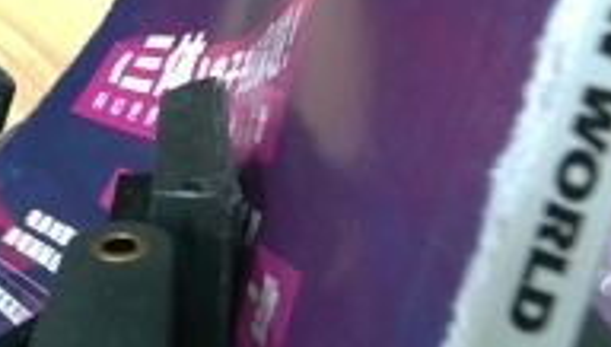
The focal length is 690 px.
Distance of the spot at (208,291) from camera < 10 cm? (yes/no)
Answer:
yes
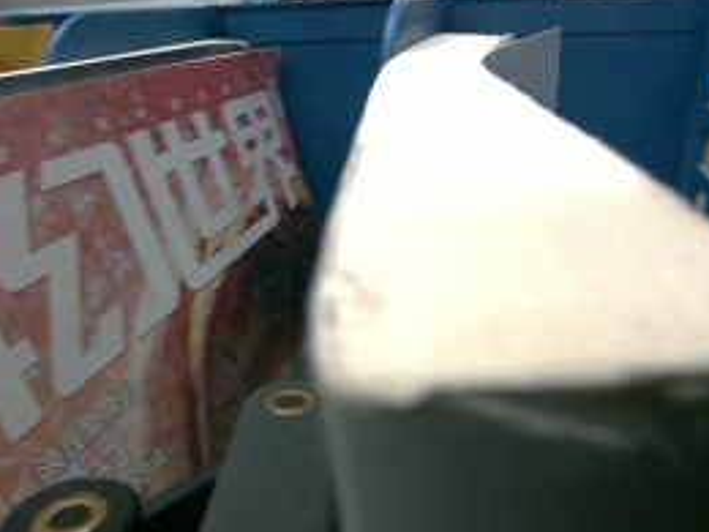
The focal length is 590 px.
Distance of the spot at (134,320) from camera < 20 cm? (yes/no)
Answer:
yes
